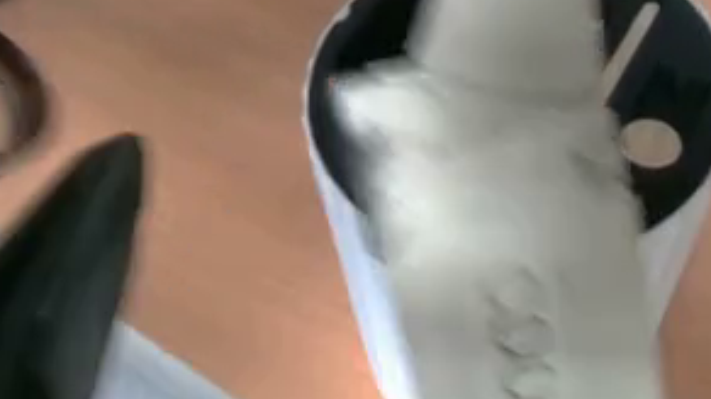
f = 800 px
- Which lies at a shorter distance from the camera: the point at (x=215, y=358) or the point at (x=607, y=259)?
- the point at (x=607, y=259)
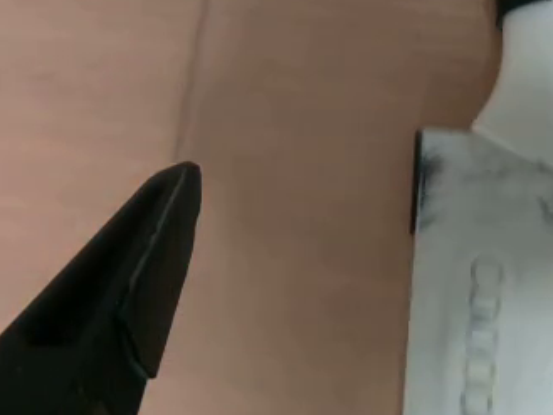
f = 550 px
- Which lies at a shorter distance from the camera: the point at (x=400, y=373) or the point at (x=93, y=66)?
- the point at (x=400, y=373)
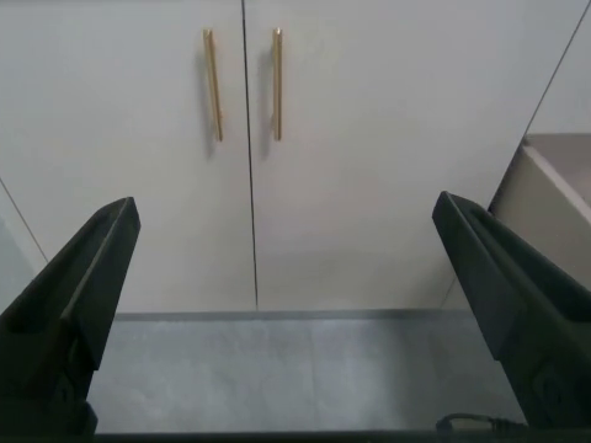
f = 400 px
- Which lies at a shorter distance from the camera: the point at (x=325, y=190) or the point at (x=308, y=47)?
- the point at (x=308, y=47)
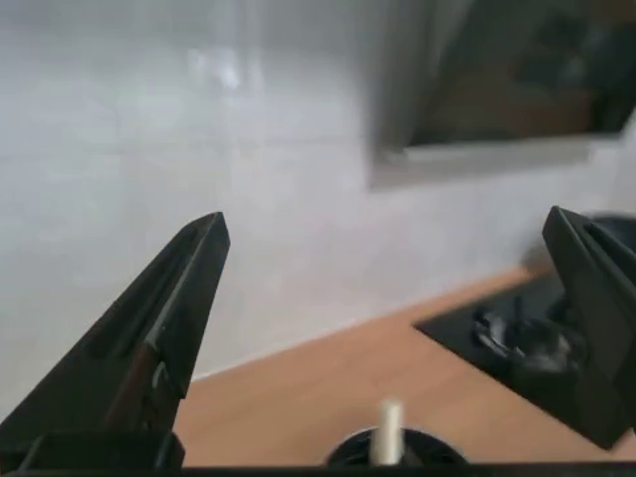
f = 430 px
- Which lies at a shorter distance from the camera: the point at (x=66, y=252) or the point at (x=463, y=399)?
- the point at (x=66, y=252)
